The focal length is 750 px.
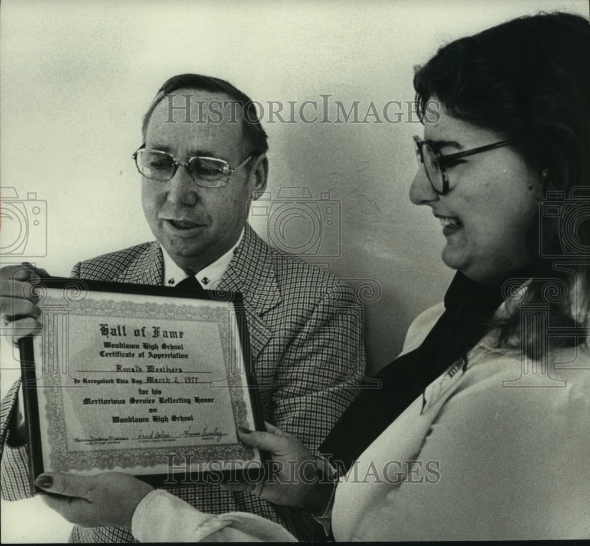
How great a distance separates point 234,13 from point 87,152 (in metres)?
0.62

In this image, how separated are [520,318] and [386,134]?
68cm

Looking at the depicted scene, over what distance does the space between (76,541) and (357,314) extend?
3.47 ft

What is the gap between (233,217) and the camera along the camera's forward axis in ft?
7.34

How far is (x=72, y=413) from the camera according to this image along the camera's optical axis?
81.9 inches

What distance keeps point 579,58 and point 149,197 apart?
137cm

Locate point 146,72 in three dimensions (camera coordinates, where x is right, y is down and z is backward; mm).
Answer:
(-448, -606, -2260)

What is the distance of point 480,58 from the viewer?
2.26m

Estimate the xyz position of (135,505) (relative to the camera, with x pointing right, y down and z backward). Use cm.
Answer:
(-45, 65, -210)

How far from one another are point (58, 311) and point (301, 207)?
30.2 inches

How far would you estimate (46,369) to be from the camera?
2109 mm

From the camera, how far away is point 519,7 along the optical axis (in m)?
2.32

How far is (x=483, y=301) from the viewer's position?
2236mm

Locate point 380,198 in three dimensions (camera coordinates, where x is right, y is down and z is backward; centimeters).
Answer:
(26, -23, -227)

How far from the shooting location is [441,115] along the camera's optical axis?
7.39ft

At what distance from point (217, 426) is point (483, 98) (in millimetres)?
1239

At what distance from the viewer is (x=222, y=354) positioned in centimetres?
219

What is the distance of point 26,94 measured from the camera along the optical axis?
2268mm
